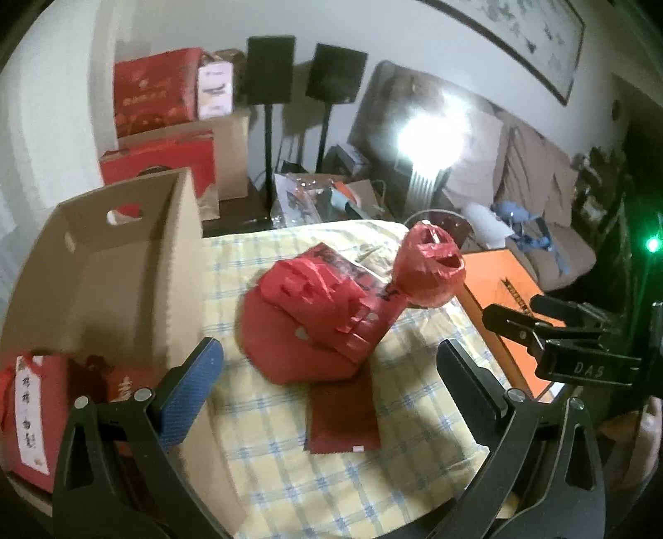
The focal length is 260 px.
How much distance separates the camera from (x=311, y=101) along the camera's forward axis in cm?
88.9

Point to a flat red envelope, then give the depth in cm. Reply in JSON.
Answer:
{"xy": [343, 419], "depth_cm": 21.0}

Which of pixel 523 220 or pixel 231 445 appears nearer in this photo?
pixel 231 445

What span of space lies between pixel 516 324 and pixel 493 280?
0.312 meters

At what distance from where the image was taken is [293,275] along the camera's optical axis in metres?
0.285

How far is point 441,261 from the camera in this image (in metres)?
0.290

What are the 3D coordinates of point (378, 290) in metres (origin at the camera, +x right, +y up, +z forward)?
(0.059, -0.028, 0.302)

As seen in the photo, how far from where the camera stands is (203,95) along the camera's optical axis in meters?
0.494

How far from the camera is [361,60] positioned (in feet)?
2.201

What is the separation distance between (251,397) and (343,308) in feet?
0.433

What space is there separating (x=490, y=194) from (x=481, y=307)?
3.075 ft

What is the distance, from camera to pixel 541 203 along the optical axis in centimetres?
116.0

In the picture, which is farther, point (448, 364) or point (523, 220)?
point (523, 220)

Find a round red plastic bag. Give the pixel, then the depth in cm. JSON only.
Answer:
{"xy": [431, 270], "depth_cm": 27.5}

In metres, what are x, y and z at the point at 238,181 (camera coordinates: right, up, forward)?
(-0.266, 0.253, 0.691)

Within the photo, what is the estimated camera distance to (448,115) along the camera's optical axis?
2.587ft

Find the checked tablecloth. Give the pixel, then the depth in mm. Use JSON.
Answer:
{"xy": [289, 476], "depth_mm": 168}

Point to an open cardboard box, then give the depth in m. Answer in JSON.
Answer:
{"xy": [124, 270], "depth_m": 0.277}

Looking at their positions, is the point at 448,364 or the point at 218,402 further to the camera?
the point at 218,402

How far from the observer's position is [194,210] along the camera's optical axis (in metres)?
0.301

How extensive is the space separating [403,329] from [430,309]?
0.058m
